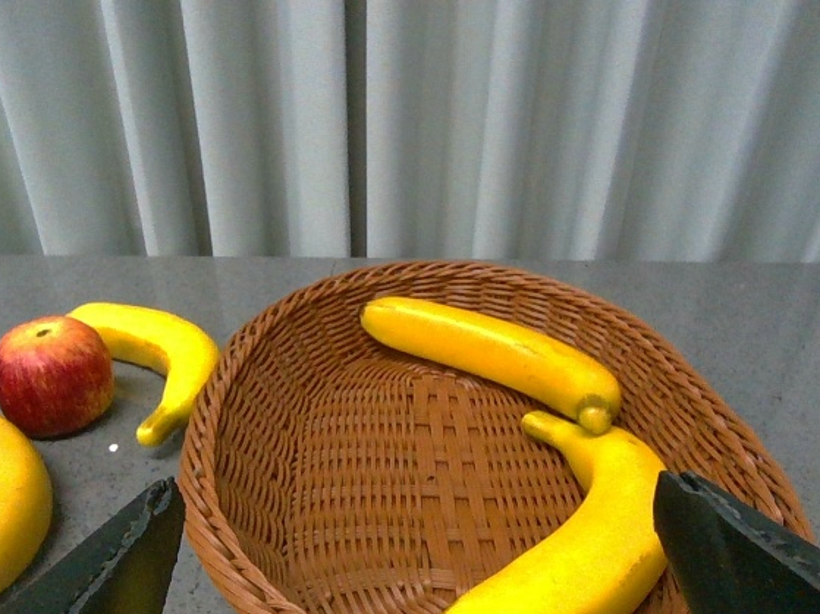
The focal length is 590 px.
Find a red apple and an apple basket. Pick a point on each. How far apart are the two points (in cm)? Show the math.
Red apple: pixel (52, 365), depth: about 34.5 cm
Apple basket: pixel (361, 479), depth: about 31.7 cm
Gap in the image plane: about 19.3 cm
Depth gap = 34.5 - 31.7 = 2.8 cm
Distance = sqrt(gap in the image plane^2 + depth gap^2) = sqrt(19.3^2 + 2.8^2) = 19.5 cm
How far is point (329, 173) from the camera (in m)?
0.605
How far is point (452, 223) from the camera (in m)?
0.651
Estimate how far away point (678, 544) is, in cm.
9.3
